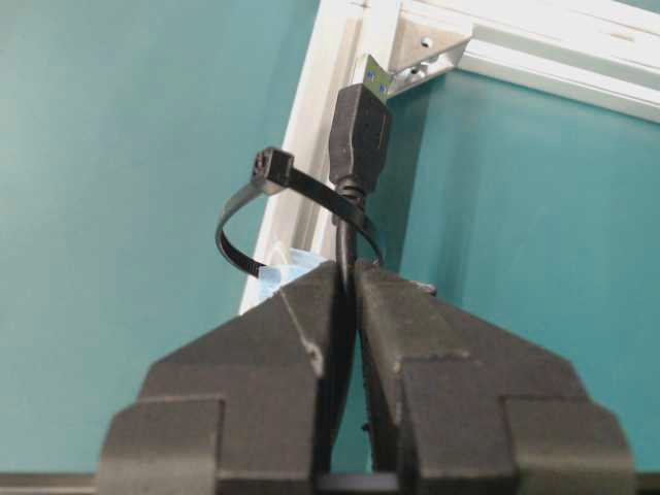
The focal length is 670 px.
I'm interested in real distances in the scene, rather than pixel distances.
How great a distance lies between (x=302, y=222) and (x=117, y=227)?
0.069 m

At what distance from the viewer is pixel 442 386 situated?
8.8 centimetres

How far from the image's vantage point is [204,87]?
0.254 m

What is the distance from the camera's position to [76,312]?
215 millimetres

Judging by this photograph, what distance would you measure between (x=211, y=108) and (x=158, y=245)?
0.059 m

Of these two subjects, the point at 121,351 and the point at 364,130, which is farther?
the point at 121,351

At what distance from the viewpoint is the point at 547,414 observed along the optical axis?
0.080 metres

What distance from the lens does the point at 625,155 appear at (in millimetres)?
269

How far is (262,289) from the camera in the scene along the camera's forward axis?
19.2 centimetres

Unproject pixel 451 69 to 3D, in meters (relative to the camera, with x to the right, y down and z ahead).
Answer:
(0.049, -0.073, 0.262)

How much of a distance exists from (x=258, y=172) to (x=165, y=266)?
10.7 cm

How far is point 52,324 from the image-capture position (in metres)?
0.213

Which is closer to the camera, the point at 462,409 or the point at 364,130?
the point at 462,409

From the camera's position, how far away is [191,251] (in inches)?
8.99

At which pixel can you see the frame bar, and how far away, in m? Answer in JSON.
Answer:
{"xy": [310, 135], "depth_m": 0.229}

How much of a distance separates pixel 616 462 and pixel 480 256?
169 mm

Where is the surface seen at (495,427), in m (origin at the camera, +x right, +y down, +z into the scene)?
(0.020, 0.020, 0.079)

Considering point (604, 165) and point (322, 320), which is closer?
point (322, 320)
